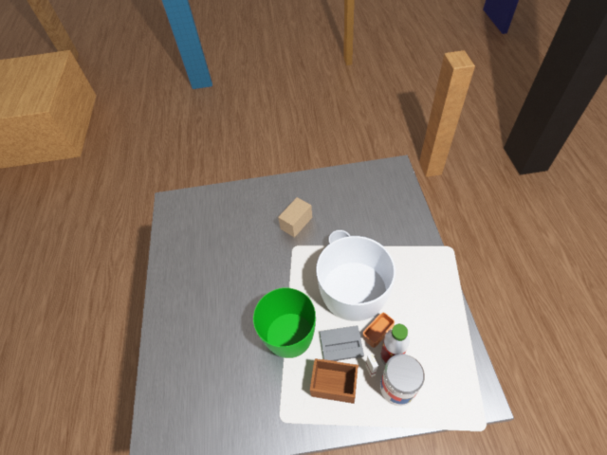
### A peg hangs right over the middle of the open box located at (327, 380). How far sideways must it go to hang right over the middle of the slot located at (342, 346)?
About 8.1 cm.

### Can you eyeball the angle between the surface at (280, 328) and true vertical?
About 90 deg.

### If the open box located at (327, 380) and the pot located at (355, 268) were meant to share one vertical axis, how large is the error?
About 22.3 cm.

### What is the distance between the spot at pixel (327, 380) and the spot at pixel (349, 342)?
About 9.5 cm.

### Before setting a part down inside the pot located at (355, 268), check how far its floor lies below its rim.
About 10.4 cm.

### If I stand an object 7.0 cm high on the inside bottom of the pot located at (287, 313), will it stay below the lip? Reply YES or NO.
YES.

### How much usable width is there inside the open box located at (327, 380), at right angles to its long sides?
About 5.4 cm.

